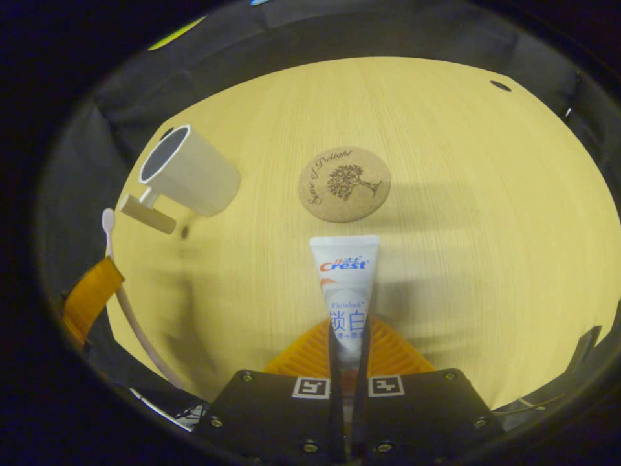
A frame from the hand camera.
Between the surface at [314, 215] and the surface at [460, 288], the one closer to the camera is the surface at [460, 288].
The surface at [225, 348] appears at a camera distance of 162 mm.
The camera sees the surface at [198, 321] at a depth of 179 mm.
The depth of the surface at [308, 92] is 279 mm.
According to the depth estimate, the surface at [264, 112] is 277 mm from the camera.
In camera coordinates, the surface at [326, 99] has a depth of 257 mm.
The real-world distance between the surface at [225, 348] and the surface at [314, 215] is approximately 164 mm.
